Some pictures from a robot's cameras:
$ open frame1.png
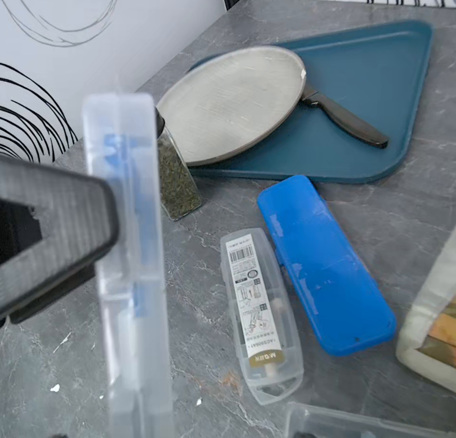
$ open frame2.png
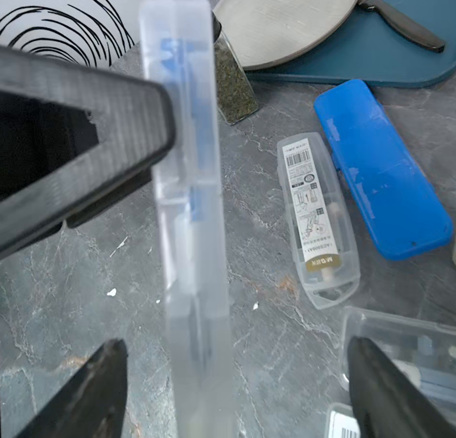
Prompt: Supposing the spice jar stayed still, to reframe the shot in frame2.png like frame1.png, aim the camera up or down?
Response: up

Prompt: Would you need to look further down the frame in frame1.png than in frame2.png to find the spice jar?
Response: yes

